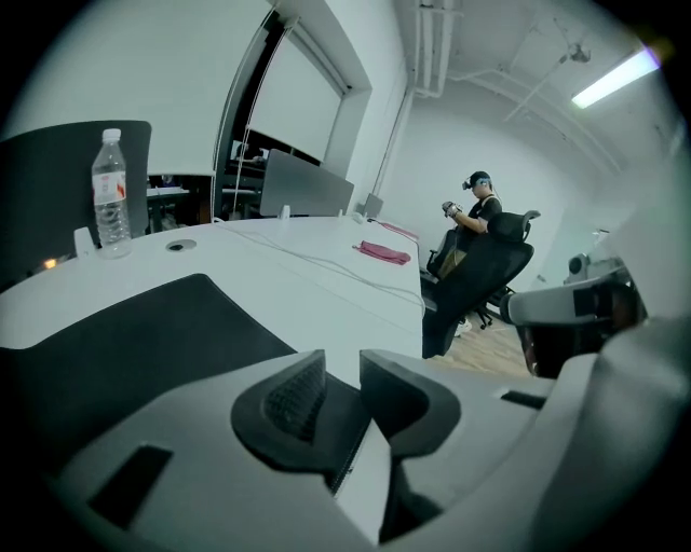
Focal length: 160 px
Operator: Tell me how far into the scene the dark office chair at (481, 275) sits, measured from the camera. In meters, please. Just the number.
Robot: 0.558
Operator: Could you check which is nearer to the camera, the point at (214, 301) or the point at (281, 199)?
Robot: point at (214, 301)
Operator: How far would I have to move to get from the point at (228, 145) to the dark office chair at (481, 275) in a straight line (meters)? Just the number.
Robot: 1.177
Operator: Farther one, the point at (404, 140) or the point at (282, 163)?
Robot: point at (404, 140)
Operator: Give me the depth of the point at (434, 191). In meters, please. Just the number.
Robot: 2.038
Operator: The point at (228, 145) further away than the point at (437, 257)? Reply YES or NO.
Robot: NO.
